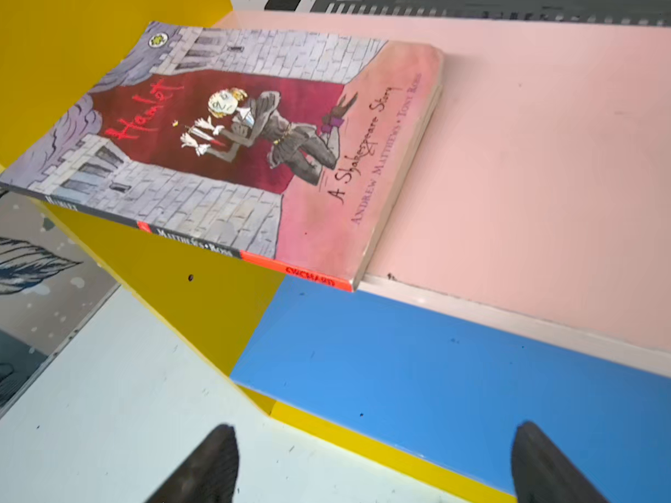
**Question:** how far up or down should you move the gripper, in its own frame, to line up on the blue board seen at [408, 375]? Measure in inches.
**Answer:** 8.0 down

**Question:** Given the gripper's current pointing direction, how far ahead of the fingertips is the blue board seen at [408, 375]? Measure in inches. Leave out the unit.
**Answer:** 8.2

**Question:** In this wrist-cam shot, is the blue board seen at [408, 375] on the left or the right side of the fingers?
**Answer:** right

